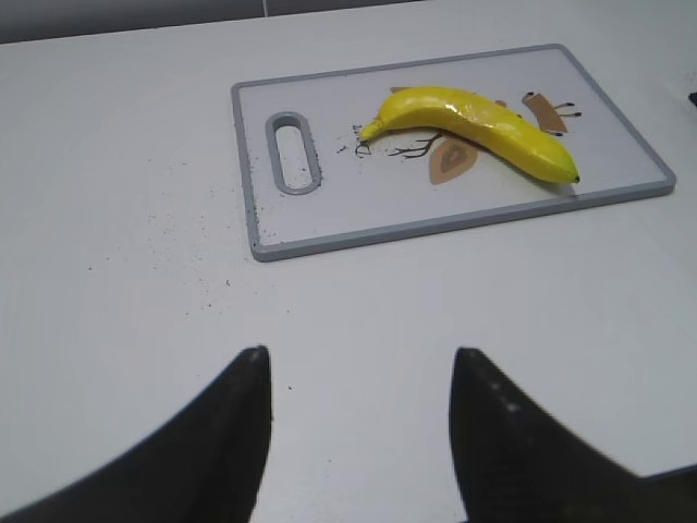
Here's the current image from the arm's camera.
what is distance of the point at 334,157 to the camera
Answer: Approximately 19.3 in
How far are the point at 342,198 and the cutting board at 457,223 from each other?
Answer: Approximately 3.9 in
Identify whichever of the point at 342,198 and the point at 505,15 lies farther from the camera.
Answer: The point at 505,15
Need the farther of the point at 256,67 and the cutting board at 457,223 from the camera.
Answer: The point at 256,67
